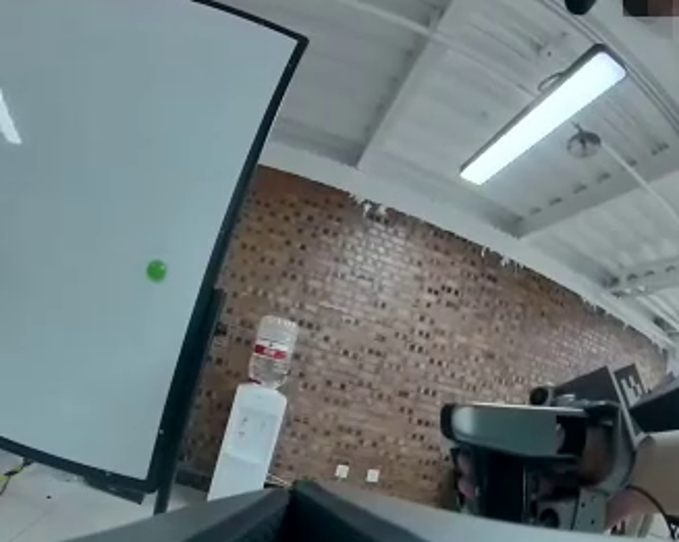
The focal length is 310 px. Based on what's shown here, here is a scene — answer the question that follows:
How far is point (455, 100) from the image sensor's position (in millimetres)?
2040

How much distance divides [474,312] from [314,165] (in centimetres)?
185.5

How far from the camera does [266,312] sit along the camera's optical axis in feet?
7.280

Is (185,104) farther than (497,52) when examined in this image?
No

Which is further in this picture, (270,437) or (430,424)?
(430,424)

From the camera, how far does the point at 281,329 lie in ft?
6.319

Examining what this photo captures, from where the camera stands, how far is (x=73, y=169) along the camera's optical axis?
1.275 ft

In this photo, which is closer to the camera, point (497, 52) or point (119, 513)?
point (119, 513)

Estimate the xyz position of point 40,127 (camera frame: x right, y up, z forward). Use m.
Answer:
(-0.473, 0.259, 0.371)

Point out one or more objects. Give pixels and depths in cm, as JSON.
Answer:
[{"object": "magnet", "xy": [154, 271], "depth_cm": 42.0}]

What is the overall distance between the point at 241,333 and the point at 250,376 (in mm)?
408

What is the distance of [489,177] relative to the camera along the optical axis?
81.83 inches

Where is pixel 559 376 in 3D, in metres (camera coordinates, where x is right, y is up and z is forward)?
(2.263, -0.991, 2.802)

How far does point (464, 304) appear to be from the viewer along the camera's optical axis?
2.677 meters

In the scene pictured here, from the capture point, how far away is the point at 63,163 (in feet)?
1.255

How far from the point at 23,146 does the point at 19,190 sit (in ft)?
0.261

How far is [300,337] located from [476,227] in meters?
1.937

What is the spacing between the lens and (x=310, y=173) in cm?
259.6
